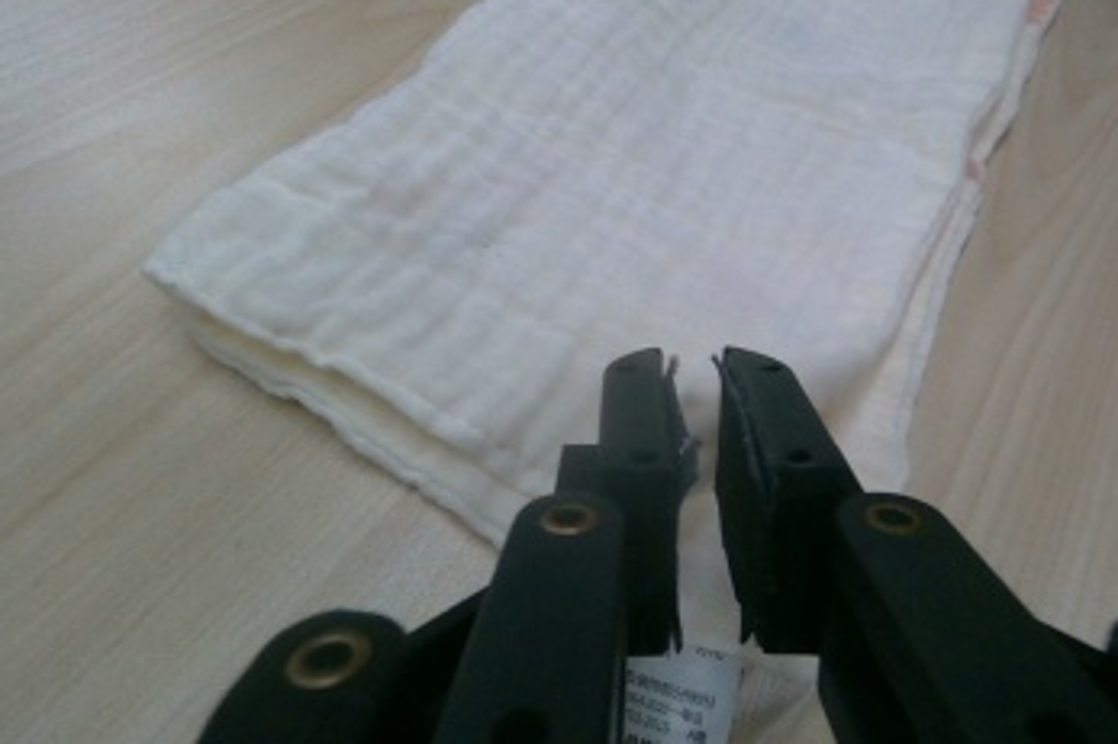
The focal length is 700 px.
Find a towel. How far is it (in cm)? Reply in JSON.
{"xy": [665, 165], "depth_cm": 17.7}
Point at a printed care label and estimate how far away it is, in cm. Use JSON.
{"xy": [678, 684], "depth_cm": 9.3}
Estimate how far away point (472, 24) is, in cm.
19.3
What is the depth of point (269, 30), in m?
0.19
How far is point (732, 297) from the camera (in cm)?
15.8
